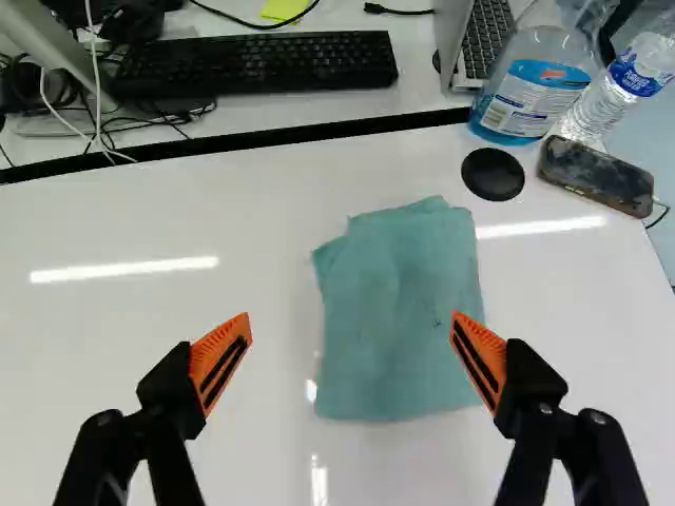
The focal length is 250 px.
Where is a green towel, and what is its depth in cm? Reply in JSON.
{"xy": [401, 316], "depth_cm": 28.1}
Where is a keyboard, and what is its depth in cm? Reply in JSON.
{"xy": [254, 60], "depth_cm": 38.7}
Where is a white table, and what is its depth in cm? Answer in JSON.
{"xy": [136, 347], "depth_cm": 29.9}
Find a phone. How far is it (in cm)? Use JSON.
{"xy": [596, 176], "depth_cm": 34.7}
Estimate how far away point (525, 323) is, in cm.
30.2
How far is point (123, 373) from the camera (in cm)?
29.0
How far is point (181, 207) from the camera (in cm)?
35.4
